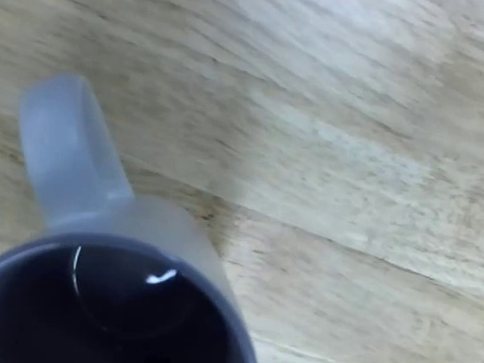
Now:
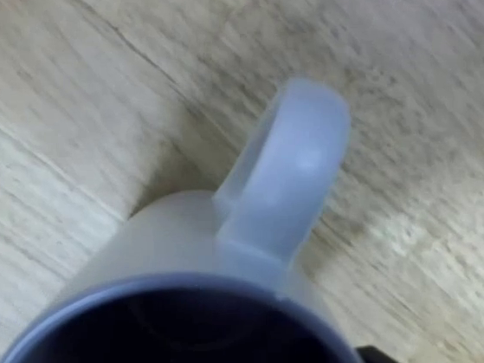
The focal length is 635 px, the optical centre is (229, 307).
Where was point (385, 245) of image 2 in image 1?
out of view
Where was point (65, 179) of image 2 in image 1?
out of view
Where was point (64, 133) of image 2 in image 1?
[358, 342]
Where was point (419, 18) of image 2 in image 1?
out of view
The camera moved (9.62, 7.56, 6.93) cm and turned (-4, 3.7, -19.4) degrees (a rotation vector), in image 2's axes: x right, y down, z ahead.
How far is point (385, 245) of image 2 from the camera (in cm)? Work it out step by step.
Same point in image 1: out of view, so can't triangulate
Depth ≈ 24.6 cm
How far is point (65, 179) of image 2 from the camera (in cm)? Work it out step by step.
Same point in image 1: out of view, so can't triangulate
Depth ≈ 23.8 cm
